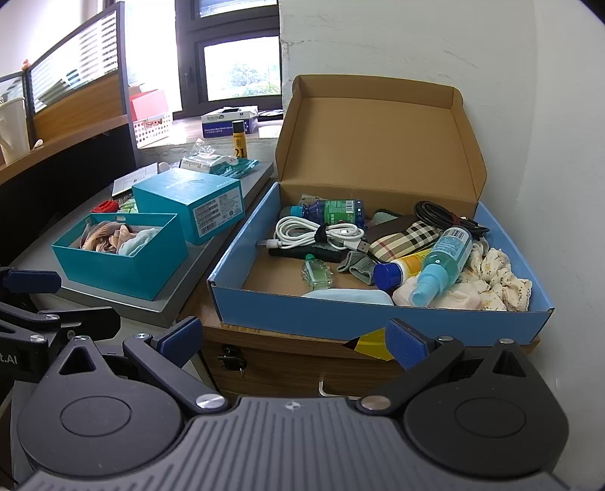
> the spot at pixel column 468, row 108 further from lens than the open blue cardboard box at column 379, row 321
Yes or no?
Yes.
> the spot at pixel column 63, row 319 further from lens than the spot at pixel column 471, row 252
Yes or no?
No.
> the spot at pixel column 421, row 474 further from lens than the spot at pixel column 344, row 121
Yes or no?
No.
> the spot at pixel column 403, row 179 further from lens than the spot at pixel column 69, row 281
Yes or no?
Yes.
